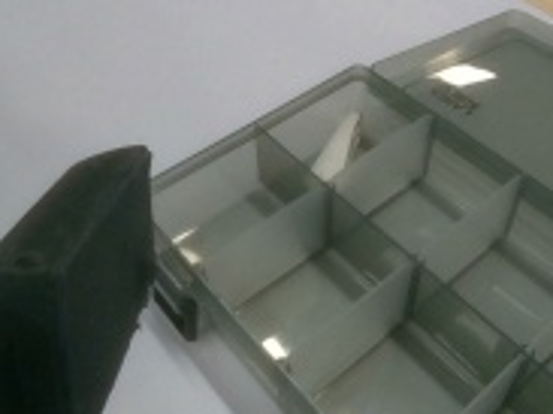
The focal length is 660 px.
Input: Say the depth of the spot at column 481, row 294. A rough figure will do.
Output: 28 centimeters.
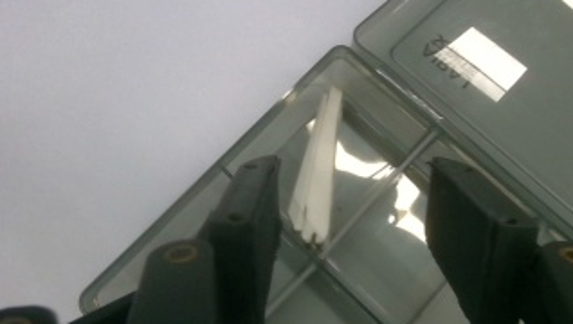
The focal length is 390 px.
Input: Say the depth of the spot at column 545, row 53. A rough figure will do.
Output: 18 centimeters.
